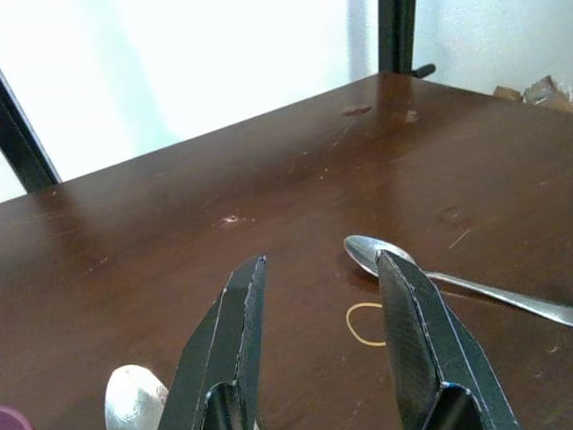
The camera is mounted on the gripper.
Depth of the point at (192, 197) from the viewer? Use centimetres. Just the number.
45.4
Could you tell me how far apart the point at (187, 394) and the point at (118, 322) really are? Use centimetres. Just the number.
27.0
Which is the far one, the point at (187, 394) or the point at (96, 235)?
point at (96, 235)
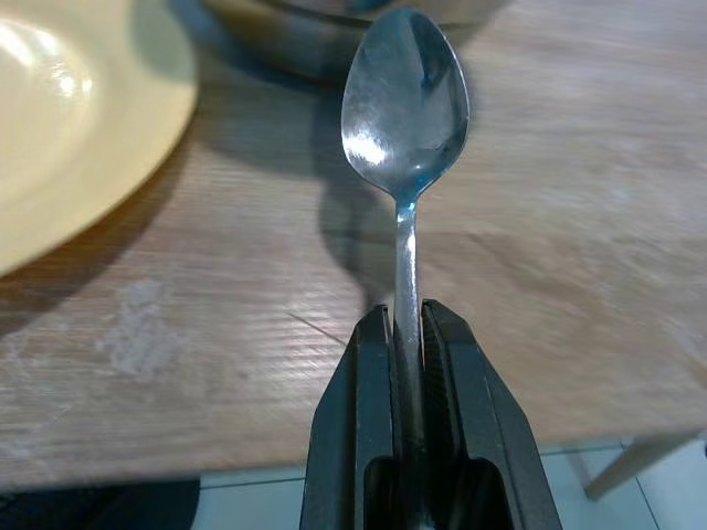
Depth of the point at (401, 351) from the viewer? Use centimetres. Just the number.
9.9
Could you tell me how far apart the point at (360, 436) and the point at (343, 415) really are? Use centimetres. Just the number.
0.4
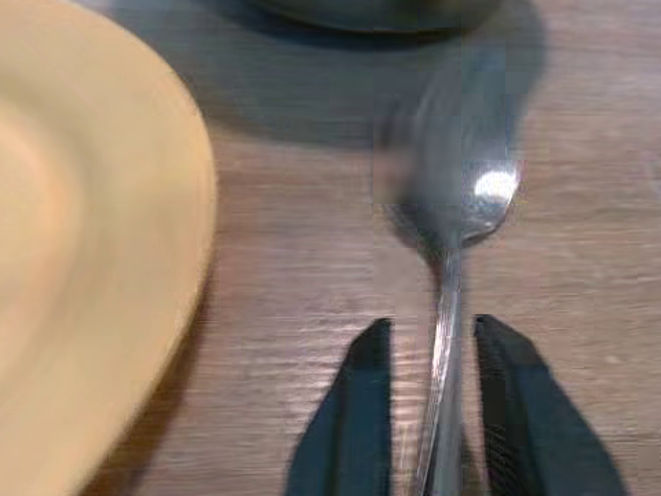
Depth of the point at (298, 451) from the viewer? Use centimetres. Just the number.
7.3
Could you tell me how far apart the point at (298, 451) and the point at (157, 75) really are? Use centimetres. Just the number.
10.4
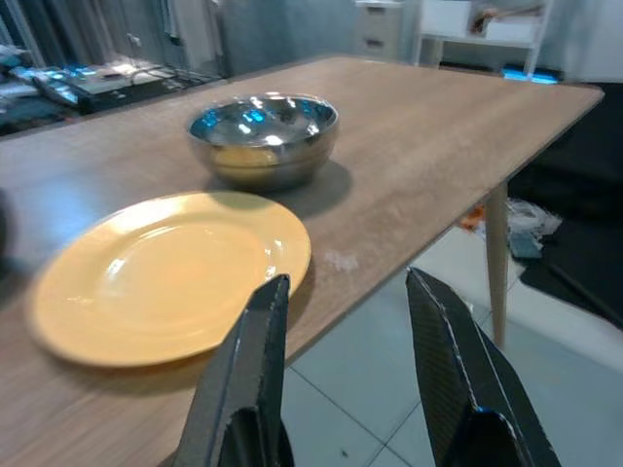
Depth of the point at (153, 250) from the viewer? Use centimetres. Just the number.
33.8
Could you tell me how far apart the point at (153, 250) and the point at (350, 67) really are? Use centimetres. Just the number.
75.3
